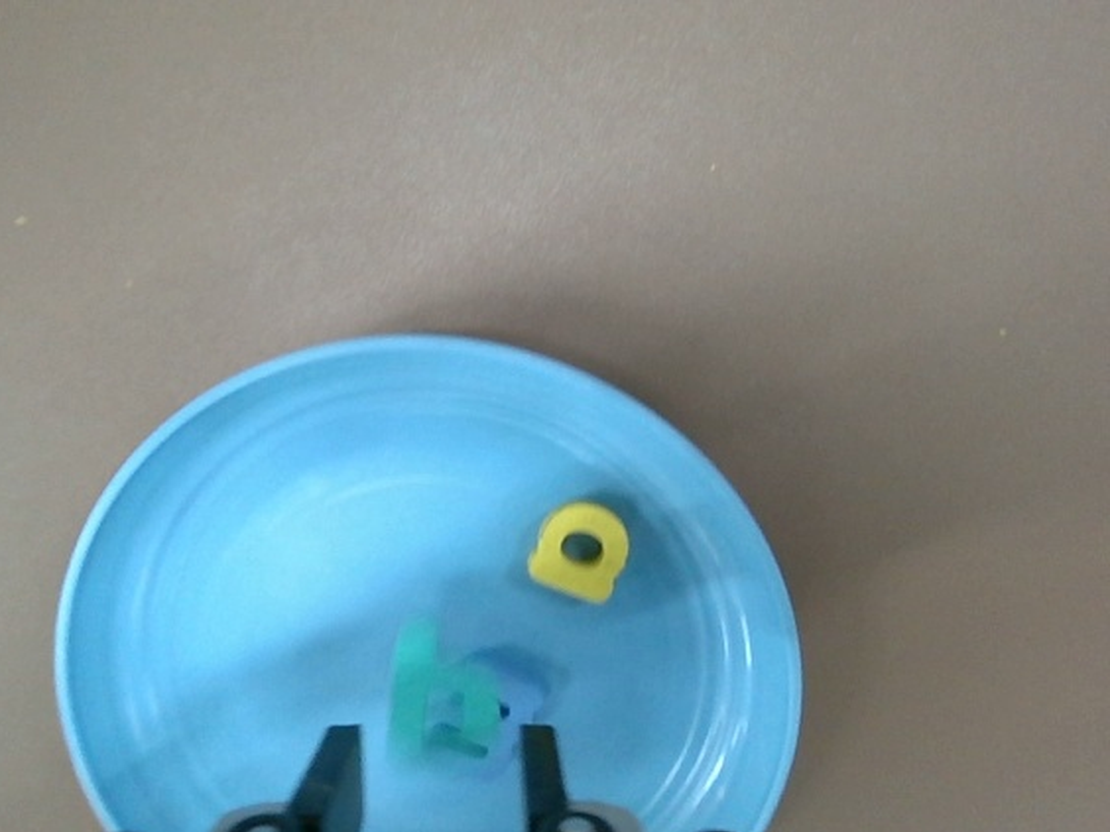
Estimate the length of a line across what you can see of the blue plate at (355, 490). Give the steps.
Real span: about 19.1 cm
Edges: (58, 640), (796, 640)
Span in pixels = 796 - 58 = 738 px
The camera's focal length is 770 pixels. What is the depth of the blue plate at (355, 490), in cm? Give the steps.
Depth = focal length * real span / span in pixels = 770 * 19.1 / 738 = 19.9 cm
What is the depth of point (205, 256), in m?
0.198
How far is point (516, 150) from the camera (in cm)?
18.9
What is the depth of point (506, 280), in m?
0.197
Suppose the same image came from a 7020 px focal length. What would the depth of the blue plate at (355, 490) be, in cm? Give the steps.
Depth = focal length * real span / span in pixels = 7020 * 19.1 / 738 = 181.7 cm
